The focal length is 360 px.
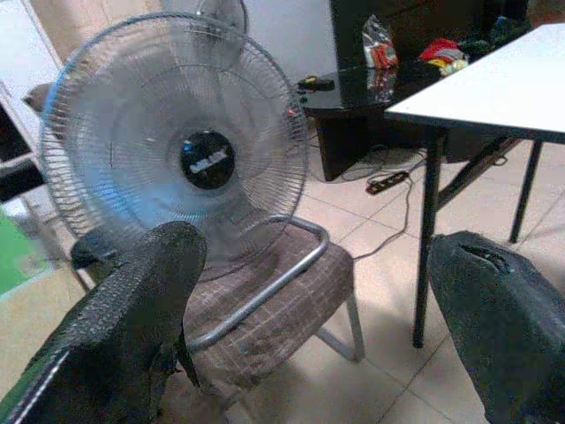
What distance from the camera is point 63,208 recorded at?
49.0 centimetres

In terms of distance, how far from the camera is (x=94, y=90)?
480mm

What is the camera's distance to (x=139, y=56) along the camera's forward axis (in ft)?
1.62

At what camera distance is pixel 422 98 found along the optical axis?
2.087 feet

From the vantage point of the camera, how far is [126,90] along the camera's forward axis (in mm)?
490

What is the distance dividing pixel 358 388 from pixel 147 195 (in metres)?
0.70

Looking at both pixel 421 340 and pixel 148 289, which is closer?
pixel 148 289

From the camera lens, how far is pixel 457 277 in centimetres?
8.4

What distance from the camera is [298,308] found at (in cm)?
68.8

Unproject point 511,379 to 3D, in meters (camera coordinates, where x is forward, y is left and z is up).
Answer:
(0.067, -0.042, -0.031)

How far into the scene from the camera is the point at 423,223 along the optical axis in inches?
29.27

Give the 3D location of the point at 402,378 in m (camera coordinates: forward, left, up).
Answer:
(0.890, -0.287, -0.411)

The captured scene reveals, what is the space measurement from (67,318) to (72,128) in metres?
0.50

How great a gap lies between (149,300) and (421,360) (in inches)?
39.10

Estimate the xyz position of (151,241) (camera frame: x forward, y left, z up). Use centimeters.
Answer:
(8.2, 3.1, -0.7)

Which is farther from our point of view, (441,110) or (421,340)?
(421,340)

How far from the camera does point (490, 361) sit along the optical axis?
0.241 ft

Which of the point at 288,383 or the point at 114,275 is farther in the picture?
the point at 288,383

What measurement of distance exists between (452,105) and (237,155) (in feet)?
1.17

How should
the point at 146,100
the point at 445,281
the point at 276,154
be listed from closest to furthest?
the point at 445,281, the point at 146,100, the point at 276,154

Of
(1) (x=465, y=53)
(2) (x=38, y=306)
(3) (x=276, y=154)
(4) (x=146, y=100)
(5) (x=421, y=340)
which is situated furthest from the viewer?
(1) (x=465, y=53)

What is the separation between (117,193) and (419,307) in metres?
0.72

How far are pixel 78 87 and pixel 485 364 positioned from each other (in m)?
0.55
